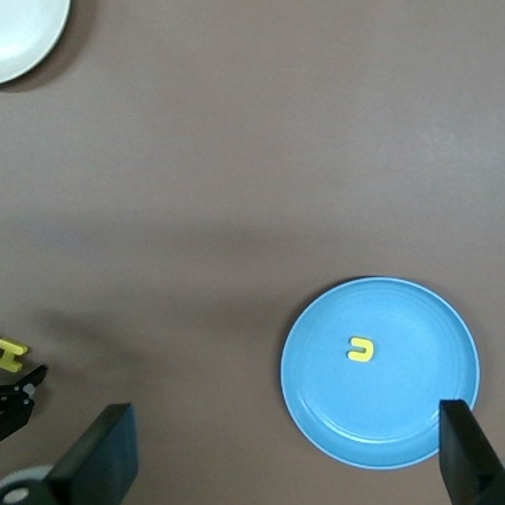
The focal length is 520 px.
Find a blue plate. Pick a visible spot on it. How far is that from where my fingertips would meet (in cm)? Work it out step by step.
Where the fingertips would meet: at (288, 408), depth ~ 16.4 cm
Blue plate: at (380, 348), depth ~ 53.2 cm
Forward = object depth - fingertip depth = 53.2 - 16.4 = 36.8 cm
Right of the fingertips ~ 7.0 cm
Down from the fingertips ~ 7.2 cm
Straight-line distance = sqrt(forward**2 + right**2 + down**2) = sqrt(36.8**2 + 7.0**2 + 7.2**2) = 38.1 cm
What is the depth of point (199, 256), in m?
0.54
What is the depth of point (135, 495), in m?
0.56
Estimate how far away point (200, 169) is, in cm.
53.8
